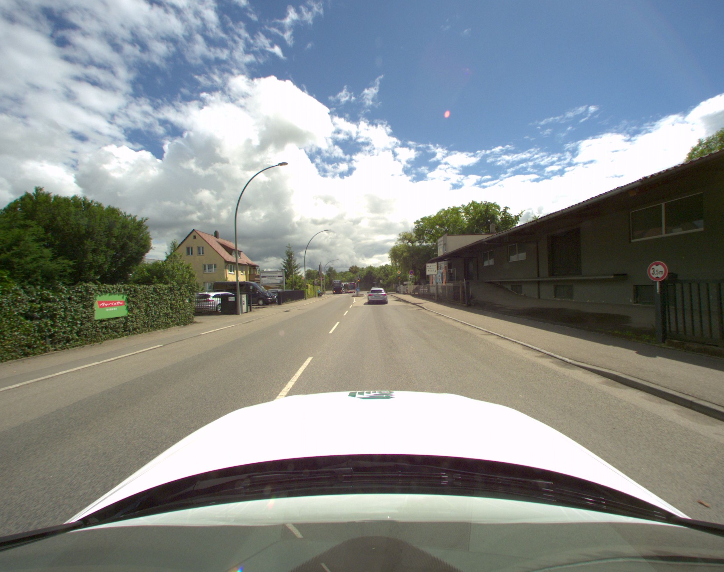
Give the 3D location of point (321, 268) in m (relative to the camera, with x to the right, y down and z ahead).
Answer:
(-10.96, -4.76, 76.79)

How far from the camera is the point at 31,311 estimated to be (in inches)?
288

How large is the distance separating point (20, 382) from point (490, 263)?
2753cm

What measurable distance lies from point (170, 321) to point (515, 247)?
22.4 metres

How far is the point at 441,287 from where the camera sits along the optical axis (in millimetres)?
22545

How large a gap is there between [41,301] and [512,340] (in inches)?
500

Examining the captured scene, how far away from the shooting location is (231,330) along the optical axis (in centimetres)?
1211

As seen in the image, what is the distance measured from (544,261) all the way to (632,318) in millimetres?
9821

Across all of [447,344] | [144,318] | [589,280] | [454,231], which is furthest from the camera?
[454,231]

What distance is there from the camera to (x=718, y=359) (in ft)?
15.1

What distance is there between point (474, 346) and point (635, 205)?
963 centimetres

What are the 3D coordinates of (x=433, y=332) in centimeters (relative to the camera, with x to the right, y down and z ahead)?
(243, 155, 931)

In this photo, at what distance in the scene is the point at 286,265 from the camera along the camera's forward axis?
4697 centimetres

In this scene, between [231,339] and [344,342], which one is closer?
[344,342]

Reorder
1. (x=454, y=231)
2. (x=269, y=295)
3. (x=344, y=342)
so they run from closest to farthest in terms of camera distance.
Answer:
1. (x=344, y=342)
2. (x=269, y=295)
3. (x=454, y=231)

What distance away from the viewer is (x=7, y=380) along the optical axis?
5.65m

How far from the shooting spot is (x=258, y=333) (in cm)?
1037

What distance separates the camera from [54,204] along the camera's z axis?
8.63 meters

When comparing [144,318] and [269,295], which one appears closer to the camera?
[144,318]

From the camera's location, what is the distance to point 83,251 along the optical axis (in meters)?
8.68

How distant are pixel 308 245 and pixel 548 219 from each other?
1290 inches

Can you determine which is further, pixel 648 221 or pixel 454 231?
pixel 454 231

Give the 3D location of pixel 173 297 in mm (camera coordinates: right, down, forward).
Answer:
(-8338, 512, 12494)
